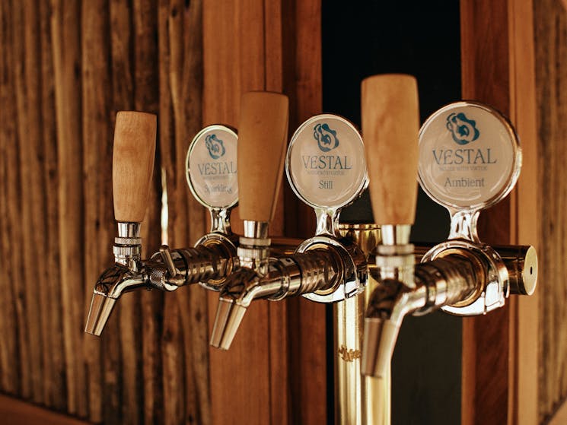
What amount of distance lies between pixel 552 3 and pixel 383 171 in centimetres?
58

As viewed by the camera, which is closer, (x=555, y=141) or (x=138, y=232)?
(x=138, y=232)

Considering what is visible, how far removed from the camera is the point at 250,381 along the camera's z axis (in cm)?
90

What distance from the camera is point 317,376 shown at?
861 millimetres

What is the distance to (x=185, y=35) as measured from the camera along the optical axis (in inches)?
48.6

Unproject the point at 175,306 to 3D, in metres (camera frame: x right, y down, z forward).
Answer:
(-0.25, 0.22, 1.27)

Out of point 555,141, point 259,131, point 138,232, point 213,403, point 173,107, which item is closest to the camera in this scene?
point 259,131

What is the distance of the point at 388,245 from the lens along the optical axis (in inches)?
16.4

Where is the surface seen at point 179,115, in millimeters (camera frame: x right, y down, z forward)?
(-235, -221, 1241)

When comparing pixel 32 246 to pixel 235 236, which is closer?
pixel 235 236

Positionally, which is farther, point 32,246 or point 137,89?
point 32,246

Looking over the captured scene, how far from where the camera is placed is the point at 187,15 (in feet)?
4.05

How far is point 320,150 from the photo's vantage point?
65cm

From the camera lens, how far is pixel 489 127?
0.56 metres

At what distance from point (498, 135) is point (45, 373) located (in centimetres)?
157

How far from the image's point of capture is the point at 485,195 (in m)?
0.57

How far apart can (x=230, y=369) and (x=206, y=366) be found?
0.30 meters

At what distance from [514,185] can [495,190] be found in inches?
2.3

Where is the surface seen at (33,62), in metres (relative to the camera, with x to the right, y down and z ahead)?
(-0.76, -0.45, 1.66)

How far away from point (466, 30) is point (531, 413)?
492 mm

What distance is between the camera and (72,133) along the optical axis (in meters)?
1.54

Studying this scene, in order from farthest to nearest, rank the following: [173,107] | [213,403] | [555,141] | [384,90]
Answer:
1. [173,107]
2. [213,403]
3. [555,141]
4. [384,90]

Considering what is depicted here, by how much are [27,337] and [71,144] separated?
0.65 metres
